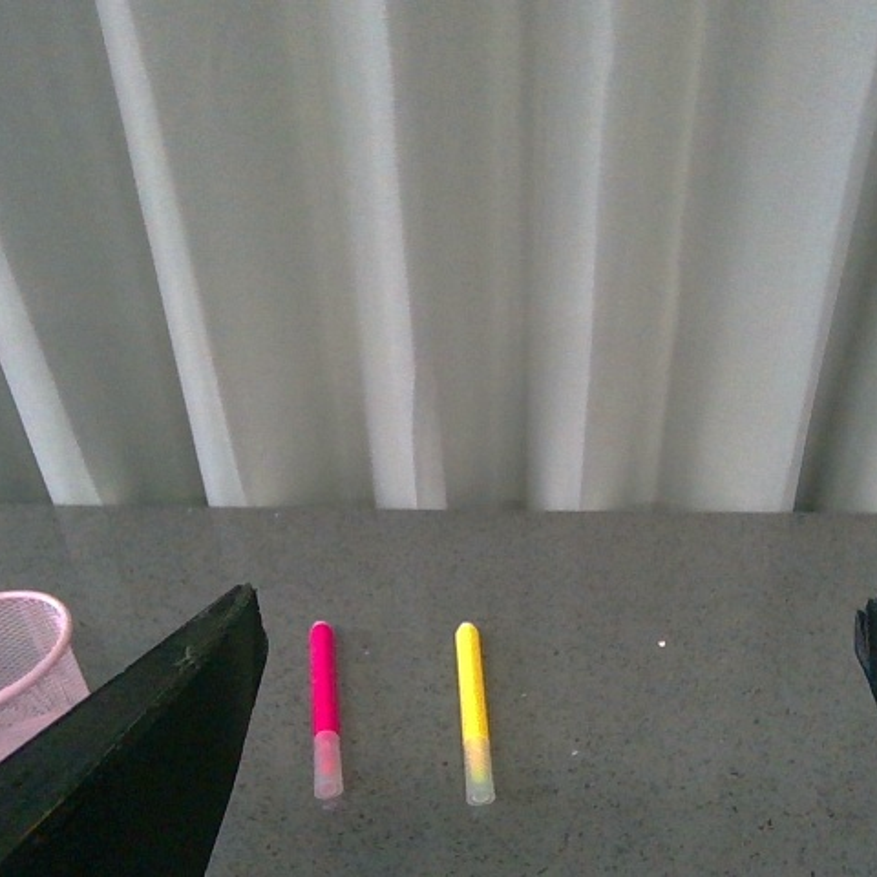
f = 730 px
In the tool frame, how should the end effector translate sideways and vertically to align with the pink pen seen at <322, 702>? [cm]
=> Left 11.1 centimeters / down 28.8 centimeters.
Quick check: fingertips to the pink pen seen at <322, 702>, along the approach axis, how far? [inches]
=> Roughly 9.0 inches.
